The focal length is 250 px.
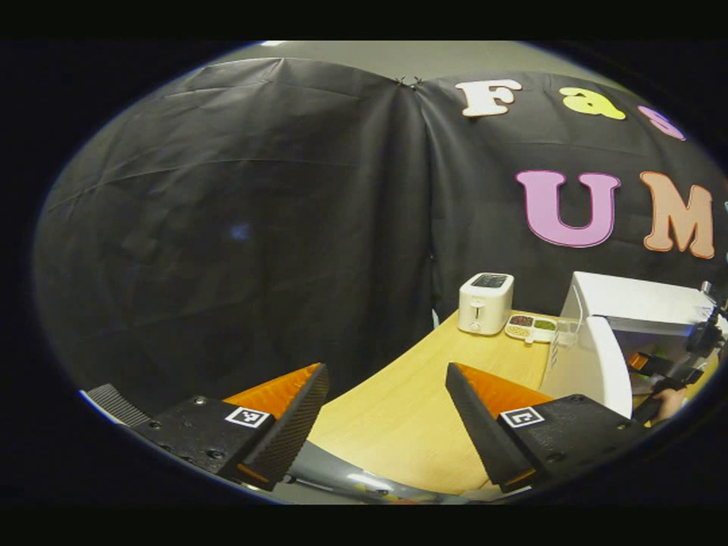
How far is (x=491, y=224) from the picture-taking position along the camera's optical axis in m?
0.689

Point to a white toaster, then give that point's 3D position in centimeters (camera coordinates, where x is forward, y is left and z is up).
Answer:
[485,302], at (55.3, -30.7, -8.6)

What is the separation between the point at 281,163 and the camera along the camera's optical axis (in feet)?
1.586

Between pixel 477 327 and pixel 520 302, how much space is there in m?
0.246

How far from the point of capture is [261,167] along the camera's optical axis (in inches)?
18.06

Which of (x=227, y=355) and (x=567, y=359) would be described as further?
(x=227, y=355)

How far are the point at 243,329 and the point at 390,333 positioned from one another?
500 millimetres

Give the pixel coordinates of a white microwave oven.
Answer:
(642, 307)

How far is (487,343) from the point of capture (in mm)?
545

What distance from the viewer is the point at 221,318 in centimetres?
46.0

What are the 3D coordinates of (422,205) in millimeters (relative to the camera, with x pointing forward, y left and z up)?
(772, -195, 260)

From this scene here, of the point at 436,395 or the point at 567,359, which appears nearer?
the point at 567,359

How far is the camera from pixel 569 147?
0.405 m

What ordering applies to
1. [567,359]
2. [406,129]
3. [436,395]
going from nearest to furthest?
1. [567,359]
2. [436,395]
3. [406,129]

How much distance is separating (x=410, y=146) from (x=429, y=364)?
0.744 metres

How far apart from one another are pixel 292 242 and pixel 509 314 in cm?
67.9

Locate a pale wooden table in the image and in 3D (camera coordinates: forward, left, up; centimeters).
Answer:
[403, 409], at (36.9, -6.6, -28.2)

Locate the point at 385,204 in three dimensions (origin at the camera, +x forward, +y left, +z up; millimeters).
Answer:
(691, -61, 232)

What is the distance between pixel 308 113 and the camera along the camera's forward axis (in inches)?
18.96

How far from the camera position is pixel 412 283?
32.53 inches
